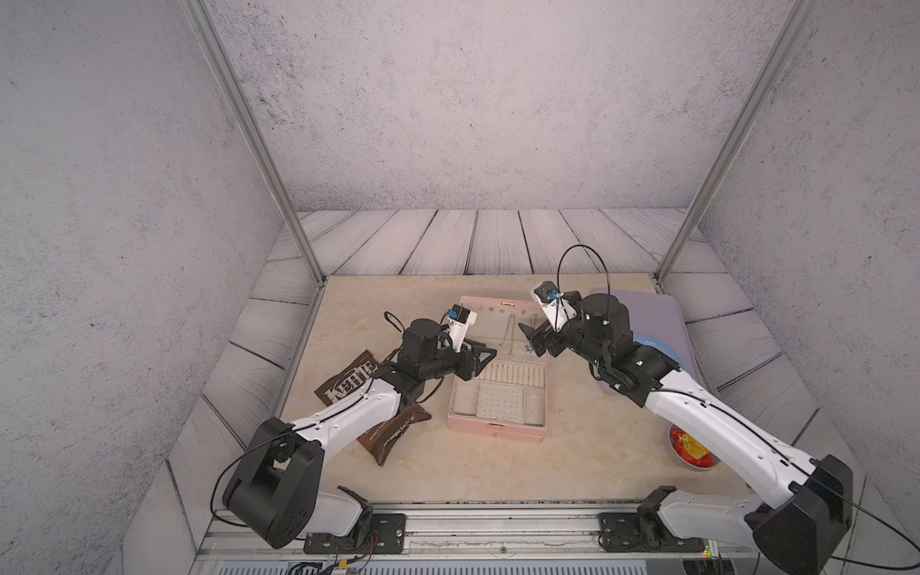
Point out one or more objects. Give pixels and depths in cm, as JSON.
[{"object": "pink jewelry box", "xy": [506, 396], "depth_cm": 87.3}, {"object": "silver butterfly pendant necklace", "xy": [511, 320], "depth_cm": 87.5}, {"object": "brown kettle chips bag", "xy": [379, 442], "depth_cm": 83.7}, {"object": "aluminium base rail", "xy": [434, 534], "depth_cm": 75.7}, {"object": "blue plate", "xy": [662, 348], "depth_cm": 101.8}, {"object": "lilac tray", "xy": [649, 313], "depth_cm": 112.5}]
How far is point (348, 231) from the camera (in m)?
1.14
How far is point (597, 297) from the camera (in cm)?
58.0
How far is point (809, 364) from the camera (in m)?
0.73
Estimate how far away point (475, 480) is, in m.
0.82
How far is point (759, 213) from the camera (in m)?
0.85
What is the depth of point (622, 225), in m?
1.12
